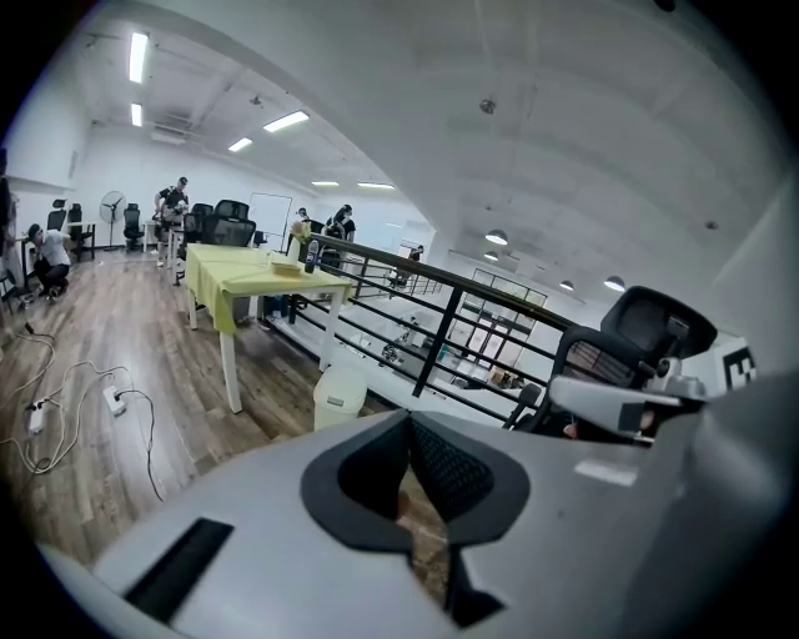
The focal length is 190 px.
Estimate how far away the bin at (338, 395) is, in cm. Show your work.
Actual size ≈ 21.9 cm
Opposite edges: (313, 398), (365, 398)
Size in pixels = 365 − 313 = 52 px
Depth = focal length × actual size / size in pixels = 190 × 21.9 / 52 = 80.0 cm
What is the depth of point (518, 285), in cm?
648.3
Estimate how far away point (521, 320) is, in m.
7.013
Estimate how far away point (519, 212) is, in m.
3.701
